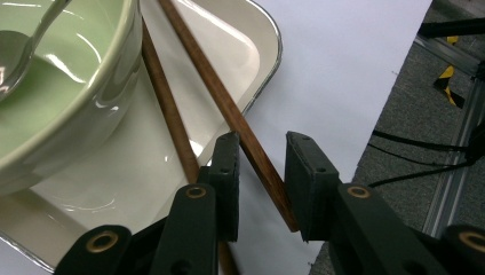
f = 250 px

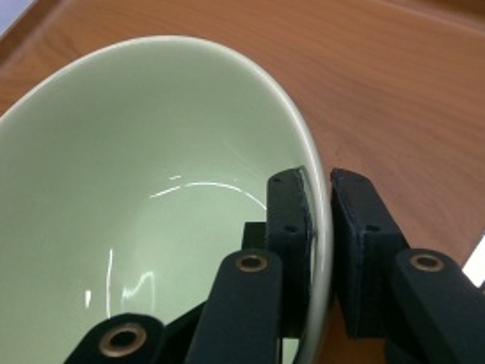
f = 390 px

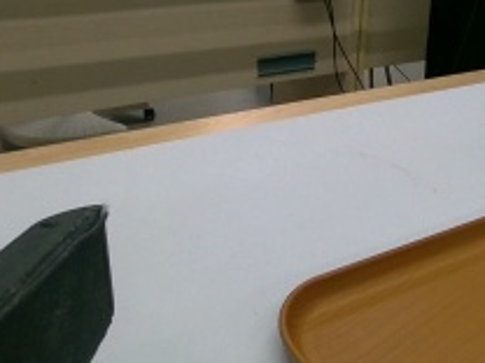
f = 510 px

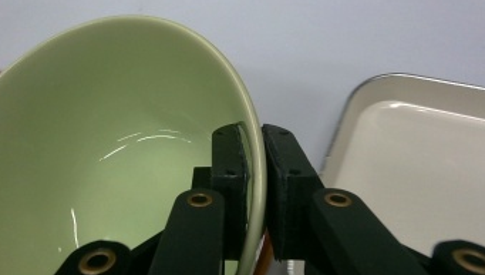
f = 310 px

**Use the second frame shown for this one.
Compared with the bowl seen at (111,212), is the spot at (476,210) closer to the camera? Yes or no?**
yes

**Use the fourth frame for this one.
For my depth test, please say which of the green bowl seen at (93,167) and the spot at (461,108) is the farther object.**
the spot at (461,108)

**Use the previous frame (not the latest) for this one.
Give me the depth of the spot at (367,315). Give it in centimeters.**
~21.6 cm

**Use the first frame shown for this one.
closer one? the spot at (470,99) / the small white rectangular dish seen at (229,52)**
the small white rectangular dish seen at (229,52)

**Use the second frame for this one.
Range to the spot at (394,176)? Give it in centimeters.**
~13.0 cm

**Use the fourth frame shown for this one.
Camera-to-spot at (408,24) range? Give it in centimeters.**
~23.7 cm

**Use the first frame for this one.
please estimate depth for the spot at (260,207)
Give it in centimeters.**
~12.3 cm

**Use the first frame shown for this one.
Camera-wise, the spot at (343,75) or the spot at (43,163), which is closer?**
the spot at (43,163)

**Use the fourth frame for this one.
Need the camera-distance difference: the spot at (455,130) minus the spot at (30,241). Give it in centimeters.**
~8.2 cm

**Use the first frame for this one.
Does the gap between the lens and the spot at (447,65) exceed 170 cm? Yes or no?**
no

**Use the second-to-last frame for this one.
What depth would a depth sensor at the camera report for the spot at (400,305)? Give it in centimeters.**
~22.0 cm

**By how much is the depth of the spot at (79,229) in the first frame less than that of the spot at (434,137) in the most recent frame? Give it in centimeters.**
7.9 cm

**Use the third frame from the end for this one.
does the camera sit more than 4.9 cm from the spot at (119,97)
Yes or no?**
yes

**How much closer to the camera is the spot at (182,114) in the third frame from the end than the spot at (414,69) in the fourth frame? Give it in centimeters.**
9.7 cm

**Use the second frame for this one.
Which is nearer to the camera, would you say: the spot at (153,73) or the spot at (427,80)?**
the spot at (153,73)

